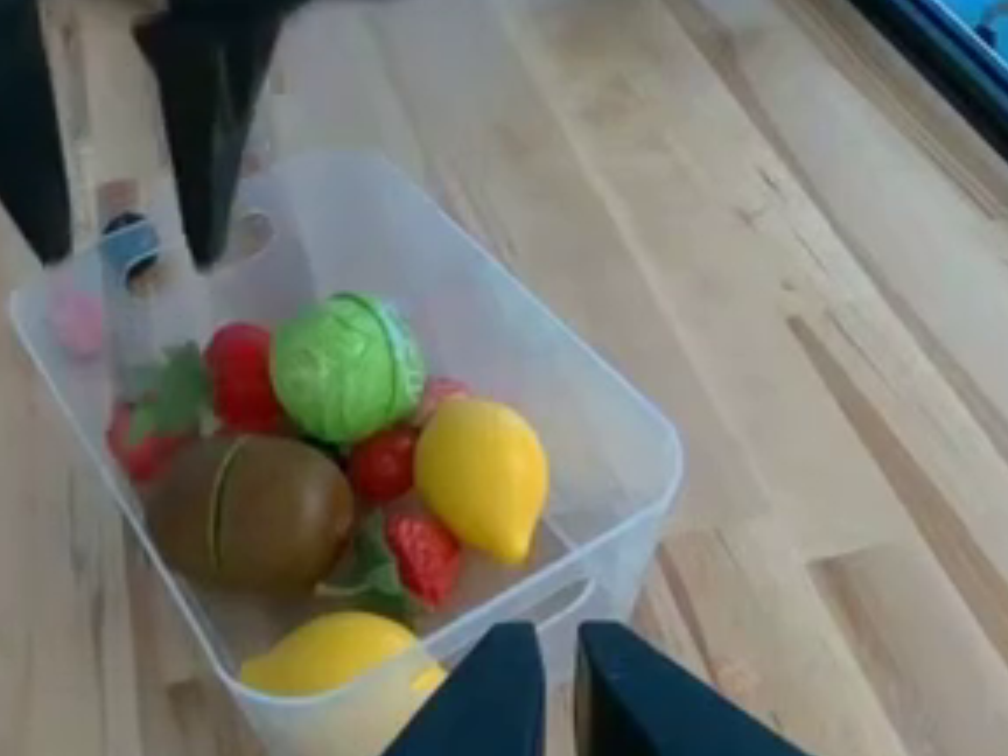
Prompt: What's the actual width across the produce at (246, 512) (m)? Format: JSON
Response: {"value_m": 0.066}

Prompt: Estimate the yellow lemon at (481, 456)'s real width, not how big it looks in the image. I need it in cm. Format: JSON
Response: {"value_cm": 4.0}

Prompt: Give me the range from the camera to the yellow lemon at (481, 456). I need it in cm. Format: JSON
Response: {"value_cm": 32.9}

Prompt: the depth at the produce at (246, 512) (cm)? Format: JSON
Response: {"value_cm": 35.2}

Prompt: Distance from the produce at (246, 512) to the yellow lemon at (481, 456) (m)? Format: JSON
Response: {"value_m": 0.077}

